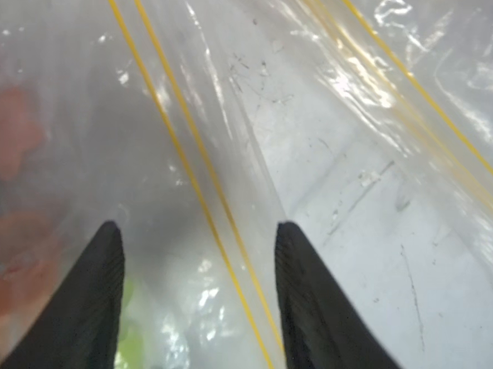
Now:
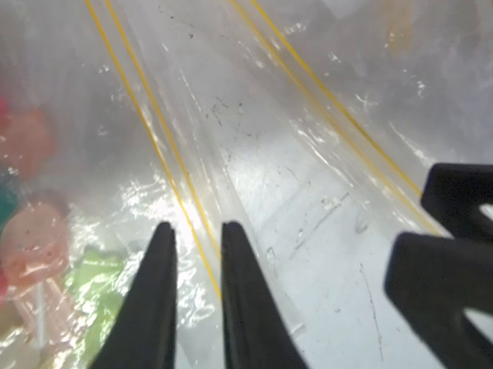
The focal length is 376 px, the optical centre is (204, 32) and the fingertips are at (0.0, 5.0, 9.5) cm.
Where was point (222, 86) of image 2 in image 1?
[241, 41]
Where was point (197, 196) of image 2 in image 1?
[223, 190]
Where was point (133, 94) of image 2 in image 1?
[141, 64]
